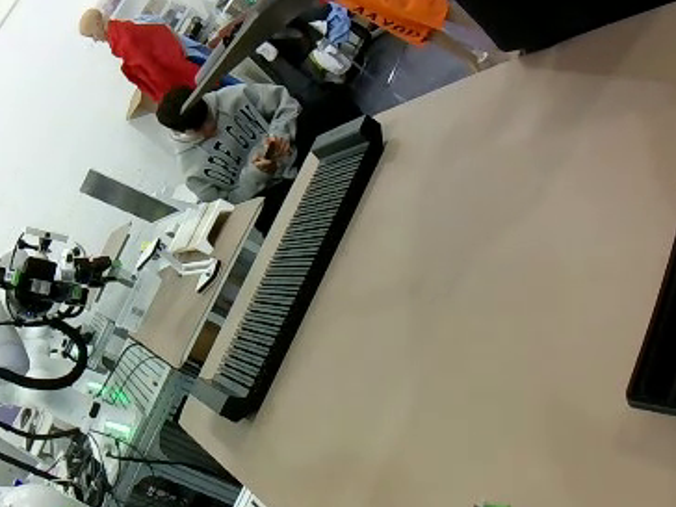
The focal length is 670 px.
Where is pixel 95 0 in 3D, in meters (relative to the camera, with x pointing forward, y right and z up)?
(5.033, -1.945, 2.150)

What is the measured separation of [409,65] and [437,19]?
986mm

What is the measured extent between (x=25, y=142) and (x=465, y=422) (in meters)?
5.080

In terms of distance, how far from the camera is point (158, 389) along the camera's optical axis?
2021 mm

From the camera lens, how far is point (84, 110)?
5.008m

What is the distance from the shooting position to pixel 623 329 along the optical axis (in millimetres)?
436

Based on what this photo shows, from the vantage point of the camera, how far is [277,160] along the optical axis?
274.7cm

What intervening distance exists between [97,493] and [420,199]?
1716mm

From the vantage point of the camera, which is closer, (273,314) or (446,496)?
(446,496)

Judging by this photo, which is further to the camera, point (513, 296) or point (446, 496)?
point (513, 296)

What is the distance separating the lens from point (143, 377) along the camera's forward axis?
225.5 cm

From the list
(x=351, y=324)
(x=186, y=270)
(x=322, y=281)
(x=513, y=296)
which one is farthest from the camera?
(x=186, y=270)

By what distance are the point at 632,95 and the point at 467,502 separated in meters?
0.373

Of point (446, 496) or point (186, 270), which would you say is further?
point (186, 270)

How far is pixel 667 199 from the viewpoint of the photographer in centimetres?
45.7

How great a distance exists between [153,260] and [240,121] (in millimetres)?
736

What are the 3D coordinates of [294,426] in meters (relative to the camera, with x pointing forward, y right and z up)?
(0.771, -0.050, -0.204)

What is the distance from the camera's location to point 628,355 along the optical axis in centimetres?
42.0

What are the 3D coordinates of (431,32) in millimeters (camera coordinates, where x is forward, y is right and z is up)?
(2798, 420, 966)

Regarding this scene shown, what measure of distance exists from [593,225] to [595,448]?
0.190 metres

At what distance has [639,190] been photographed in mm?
488

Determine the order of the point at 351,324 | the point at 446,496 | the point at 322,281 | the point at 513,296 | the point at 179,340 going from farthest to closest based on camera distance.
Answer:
1. the point at 179,340
2. the point at 322,281
3. the point at 351,324
4. the point at 513,296
5. the point at 446,496

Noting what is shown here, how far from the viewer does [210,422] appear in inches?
40.00
